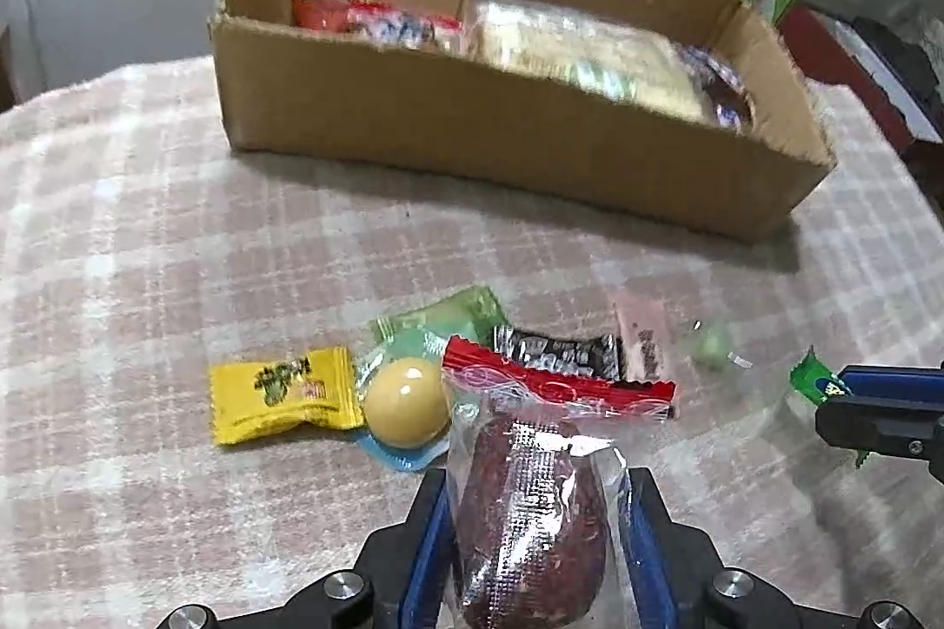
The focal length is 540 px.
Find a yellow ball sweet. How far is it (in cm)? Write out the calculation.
Position in the image: (406, 405)
Edges: (394, 361), (414, 446)
Size in pixels = √((414 - 394)² + (446 - 361)²) = 87 px
Actual size ≈ 2.6 cm
Distance from the camera = focal length × actual size / size in pixels = 540 × 2.6 / 87 = 16.1 cm
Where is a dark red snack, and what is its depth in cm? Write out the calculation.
Position in the image: (531, 522)
Edges: (456, 528), (607, 517)
Size in pixels = √((607 - 456)² + (528 - 517)²) = 151 px
Actual size ≈ 3.1 cm
Distance from the camera = focal length × actual size / size in pixels = 540 × 3.1 / 151 = 11.1 cm
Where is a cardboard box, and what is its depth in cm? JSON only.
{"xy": [295, 91], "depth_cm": 15.5}
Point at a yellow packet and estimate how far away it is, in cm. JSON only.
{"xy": [255, 400], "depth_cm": 14.4}
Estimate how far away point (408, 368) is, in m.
0.153
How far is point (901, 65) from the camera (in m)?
0.799
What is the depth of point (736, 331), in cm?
22.0
